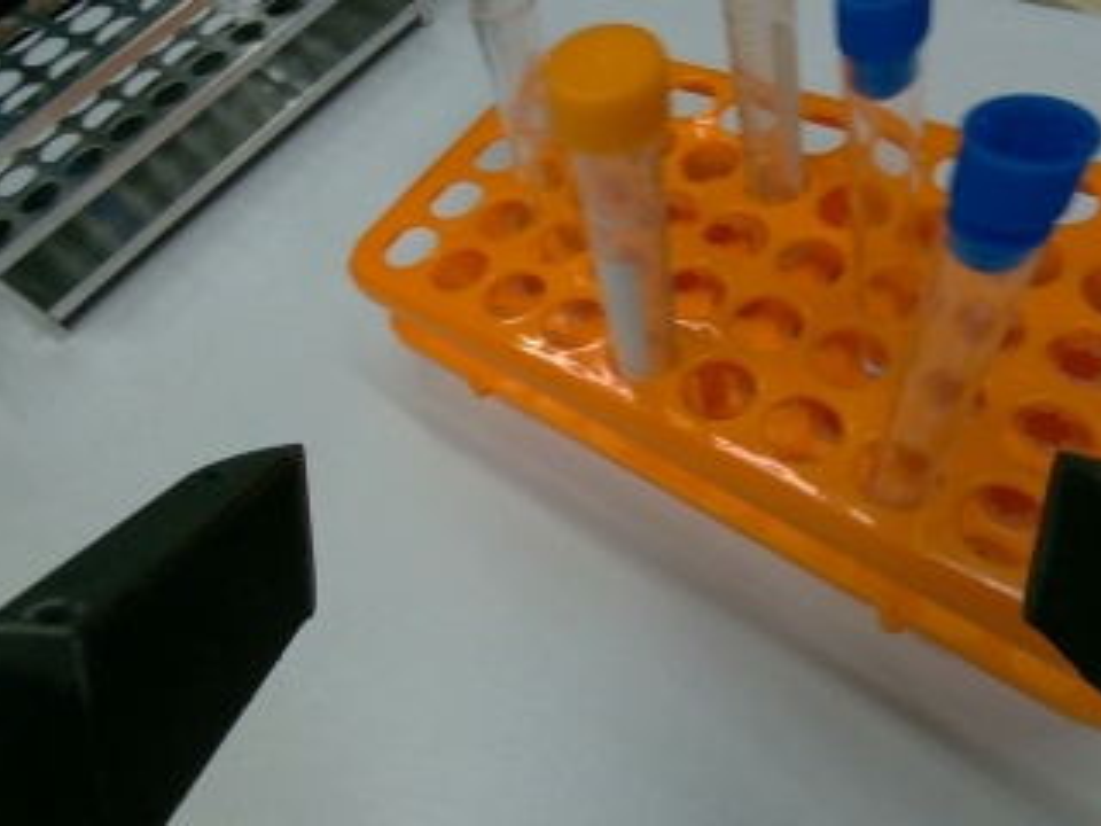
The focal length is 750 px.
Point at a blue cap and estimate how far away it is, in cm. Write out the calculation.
Position in the image: (1030, 132)
Edge pixels: (960, 153), (1063, 207)
Apparent span = sqrt((1063 - 960)**2 + (207 - 153)**2) = 116 px
True span ~ 1.5 cm
Distance from the camera = focal length * true span / apparent span = 750 * 1.5 / 116 = 9.7 cm
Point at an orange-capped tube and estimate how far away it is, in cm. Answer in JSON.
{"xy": [610, 60], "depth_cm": 11.9}
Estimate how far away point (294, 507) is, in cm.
8.9
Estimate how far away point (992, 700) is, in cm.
17.3
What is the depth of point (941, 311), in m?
0.117
